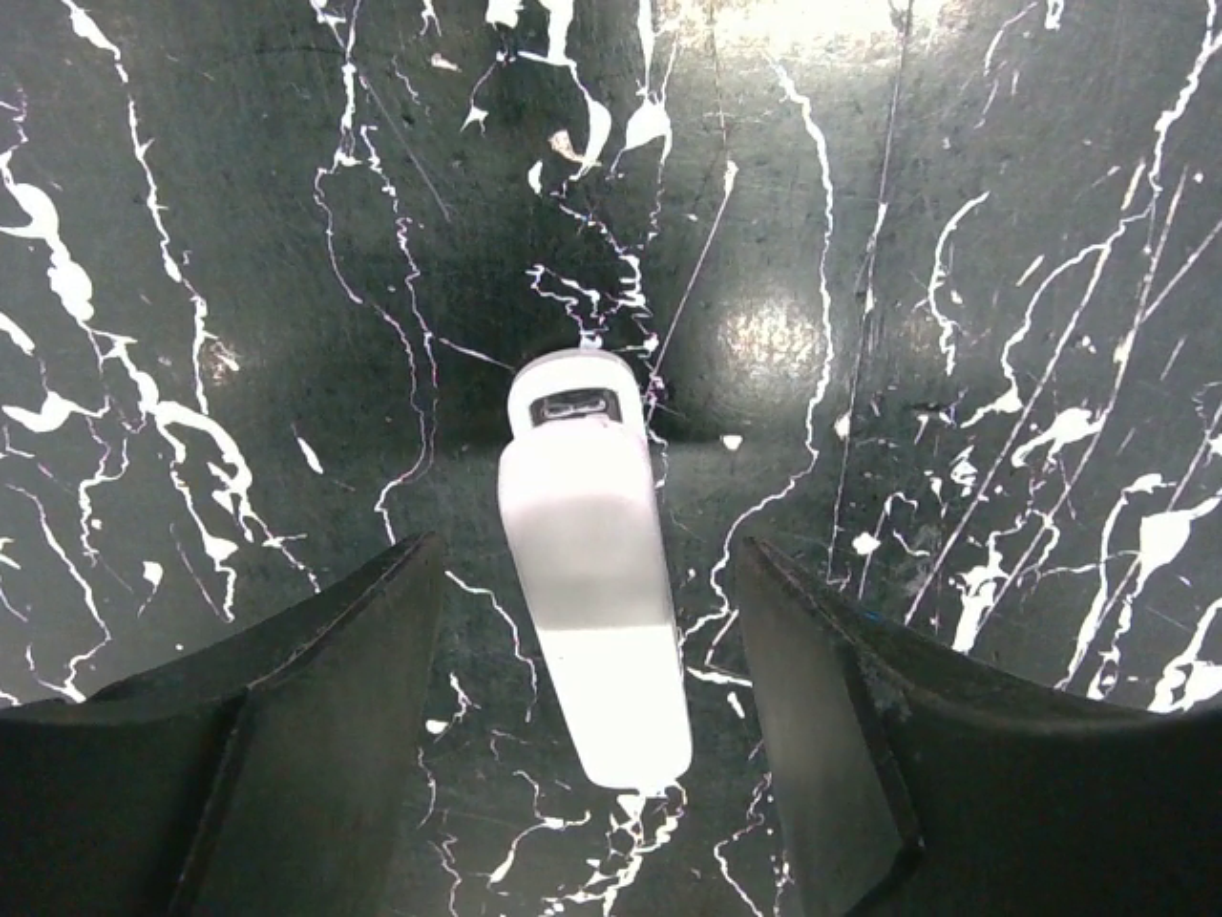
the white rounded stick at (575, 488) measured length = 106 millimetres
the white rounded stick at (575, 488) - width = 27 millimetres
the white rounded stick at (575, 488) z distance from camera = 130 millimetres
